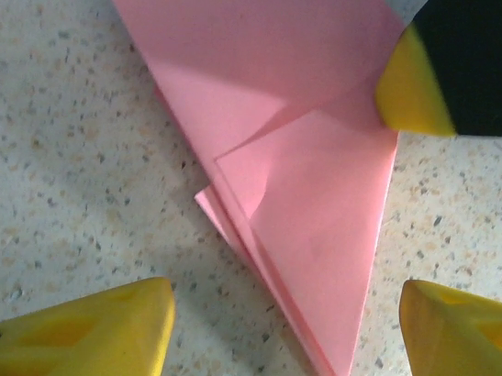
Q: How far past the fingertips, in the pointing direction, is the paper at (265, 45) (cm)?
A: Approximately 10.4 cm.
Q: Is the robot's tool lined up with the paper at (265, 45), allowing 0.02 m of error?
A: nope
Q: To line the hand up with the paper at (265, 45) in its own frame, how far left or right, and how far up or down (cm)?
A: Left 1.0 cm, up 4.9 cm.
